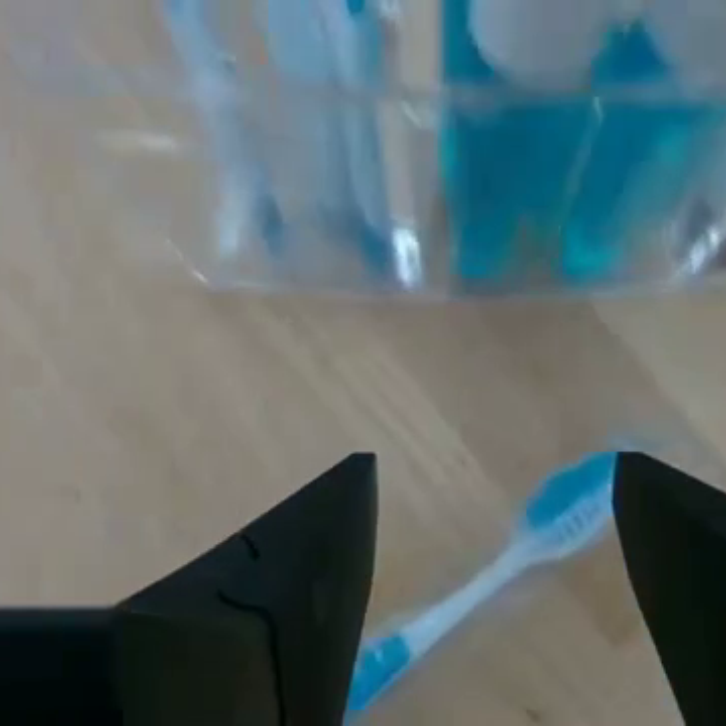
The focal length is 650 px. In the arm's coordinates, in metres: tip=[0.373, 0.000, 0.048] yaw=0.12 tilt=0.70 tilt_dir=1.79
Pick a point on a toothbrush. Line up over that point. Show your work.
Toothbrush: pixel (561, 525)
Spot straight below the gripper: (493, 508)
Offset right in the image ~ 0.016 m
Offset up in the image ~ -0.004 m
Image right, in the arm's axes = (cos(yaw), sin(yaw)) = (cos(0.12), sin(0.12)) = (0.993, 0.120)
Image up, in the arm's axes = (-sin(yaw), cos(yaw)) = (-0.120, 0.993)
Move = offset right * image right + offset up * image up = 0.016 * (0.993, 0.120) + (-0.004) * (-0.120, 0.993) = (0.016, -0.002) m
Target = tip + move = (0.373, 0.000) + (0.016, -0.002) = (0.389, -0.002) m
Length of the move = sqrt(0.016**2 + (-0.002)**2) = 0.016 m
Already lined up (within 0.02 m)? 0.016 < 0.02, so yes
